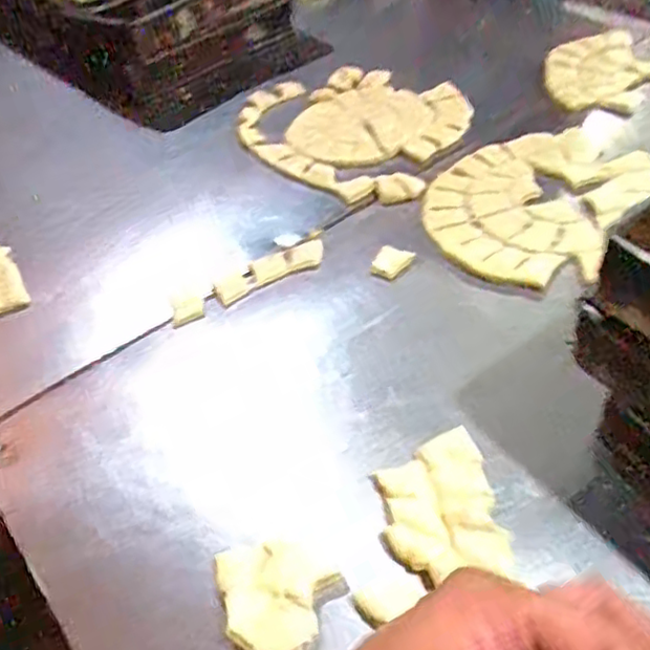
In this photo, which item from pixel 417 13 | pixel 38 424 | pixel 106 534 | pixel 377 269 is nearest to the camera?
pixel 106 534

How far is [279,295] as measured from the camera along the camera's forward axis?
79.6 cm

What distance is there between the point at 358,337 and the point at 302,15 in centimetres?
96.3

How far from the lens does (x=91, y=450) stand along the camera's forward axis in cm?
64.7

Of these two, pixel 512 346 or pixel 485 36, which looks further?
pixel 485 36

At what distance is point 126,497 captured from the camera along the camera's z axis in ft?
1.99

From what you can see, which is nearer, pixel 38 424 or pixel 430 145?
pixel 38 424

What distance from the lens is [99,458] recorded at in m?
0.64

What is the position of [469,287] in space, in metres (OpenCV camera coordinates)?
(0.162, -0.042, 0.764)

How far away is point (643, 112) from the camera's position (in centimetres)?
99.4

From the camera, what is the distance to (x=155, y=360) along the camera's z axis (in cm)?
71.9

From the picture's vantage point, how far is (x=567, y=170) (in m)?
0.91

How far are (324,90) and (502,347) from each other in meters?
0.57

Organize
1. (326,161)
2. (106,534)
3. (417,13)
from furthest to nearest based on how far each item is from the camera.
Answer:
(417,13) → (326,161) → (106,534)

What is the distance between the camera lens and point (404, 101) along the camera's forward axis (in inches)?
42.77

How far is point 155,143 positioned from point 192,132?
6.8 centimetres

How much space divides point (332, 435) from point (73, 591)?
258mm

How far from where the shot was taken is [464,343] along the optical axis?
713 millimetres

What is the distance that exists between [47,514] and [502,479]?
15.85 inches

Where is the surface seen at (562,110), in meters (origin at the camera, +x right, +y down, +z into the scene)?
(0.362, -0.327, 1.035)

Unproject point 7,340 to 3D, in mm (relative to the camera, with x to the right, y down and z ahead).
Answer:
(-395, 19, 844)

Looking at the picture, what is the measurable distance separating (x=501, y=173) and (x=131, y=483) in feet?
1.98

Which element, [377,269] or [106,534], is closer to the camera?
[106,534]
